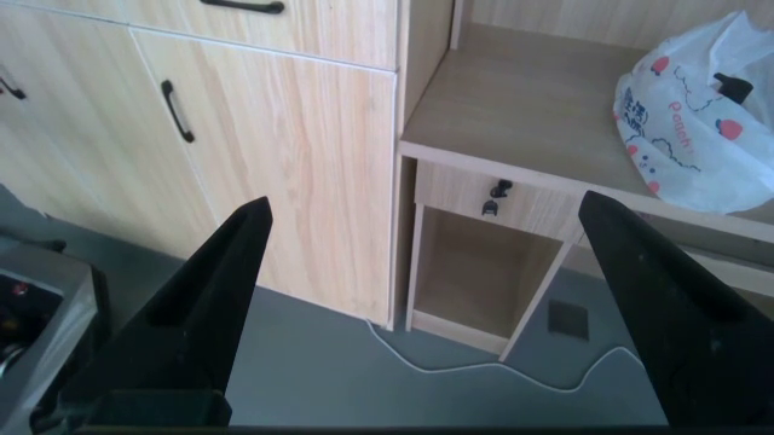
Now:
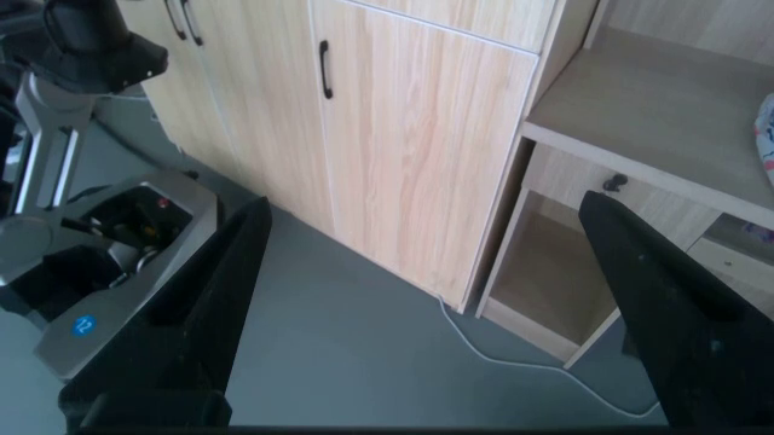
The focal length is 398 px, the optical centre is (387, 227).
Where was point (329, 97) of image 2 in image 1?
[190, 140]
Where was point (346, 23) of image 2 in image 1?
[184, 59]
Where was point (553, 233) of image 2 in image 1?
[465, 229]
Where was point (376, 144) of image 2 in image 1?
[256, 182]
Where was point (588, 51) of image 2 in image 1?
[455, 51]
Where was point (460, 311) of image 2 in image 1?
[389, 328]
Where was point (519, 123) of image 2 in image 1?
[395, 143]
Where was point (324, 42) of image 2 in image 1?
[166, 83]
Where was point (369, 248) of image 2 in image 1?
[281, 285]
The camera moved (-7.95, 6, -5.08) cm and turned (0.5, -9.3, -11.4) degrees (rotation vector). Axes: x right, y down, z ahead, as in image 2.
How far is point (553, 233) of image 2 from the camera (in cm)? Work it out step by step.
Match in image 1: (465, 229)
Lens distortion: small
Corrected for the turn = (465, 229) rotated by (-0.5, 9.3, 11.4) degrees = (532, 255)
Shift in y = 255 - 233 = 22 px
Pixels from centre = 255 - 227 = 28 px
Depth = (focal length * move down - pixels from centre * move ahead) / shift = (398 * 6 - 28 * (-5.08)) / 22 = (2388 - (-142.24)) / 22 = 2530.24 / 22 = 115.0 cm
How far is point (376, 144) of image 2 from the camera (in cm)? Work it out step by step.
Match in image 1: (256, 182)
Lens distortion: small
Corrected for the turn = (256, 182) rotated by (-0.5, 9.3, 11.4) degrees = (335, 169)
Shift in x = 335 - 376 = -41 px
Pixels from centre = 335 - 387 = -52 px
Depth = (focal length * move right - pixels from centre * move ahead) / shift = (398 * (-7.95) - (-52) * (-5.08)) / (-41) = (-3164.1 - 264.16) / (-41) = -3428.26 / (-41) = 83.6 cm
